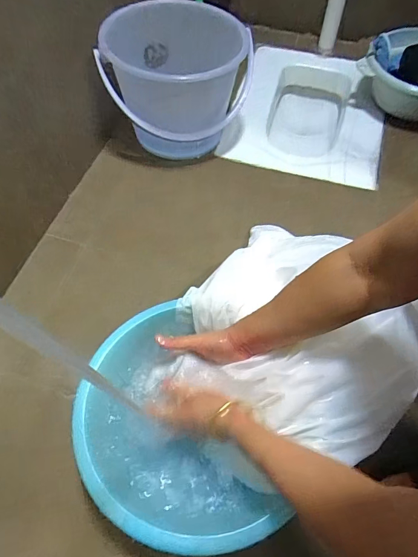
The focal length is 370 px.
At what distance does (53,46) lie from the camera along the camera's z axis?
761 mm

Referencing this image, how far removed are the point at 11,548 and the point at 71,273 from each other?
0.479 meters

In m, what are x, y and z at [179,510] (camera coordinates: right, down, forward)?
(-0.042, 0.328, 0.489)

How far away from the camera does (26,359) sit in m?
0.670

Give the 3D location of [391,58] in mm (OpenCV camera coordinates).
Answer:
(458, -543, 987)

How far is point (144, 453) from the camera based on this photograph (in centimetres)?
53.1

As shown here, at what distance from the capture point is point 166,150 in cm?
93.7

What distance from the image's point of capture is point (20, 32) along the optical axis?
694 mm

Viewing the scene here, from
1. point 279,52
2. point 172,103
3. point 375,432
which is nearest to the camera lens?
point 375,432

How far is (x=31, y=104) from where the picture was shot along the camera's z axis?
77.2 centimetres

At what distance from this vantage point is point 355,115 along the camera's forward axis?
3.537 feet

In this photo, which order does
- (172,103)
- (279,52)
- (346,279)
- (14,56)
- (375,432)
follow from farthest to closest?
(279,52) → (172,103) → (14,56) → (375,432) → (346,279)

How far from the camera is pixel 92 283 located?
77.1cm

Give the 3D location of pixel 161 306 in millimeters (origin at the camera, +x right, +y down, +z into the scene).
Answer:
(-75, 46, 585)

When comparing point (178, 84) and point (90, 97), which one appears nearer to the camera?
point (178, 84)

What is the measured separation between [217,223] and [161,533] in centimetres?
64.4

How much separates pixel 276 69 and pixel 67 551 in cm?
131.9

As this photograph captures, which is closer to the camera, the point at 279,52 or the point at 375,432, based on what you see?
the point at 375,432

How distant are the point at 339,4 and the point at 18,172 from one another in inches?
39.81

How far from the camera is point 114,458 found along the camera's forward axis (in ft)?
1.680

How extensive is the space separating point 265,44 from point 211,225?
0.718m

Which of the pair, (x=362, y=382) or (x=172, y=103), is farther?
(x=172, y=103)

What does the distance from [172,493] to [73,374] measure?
0.901 ft
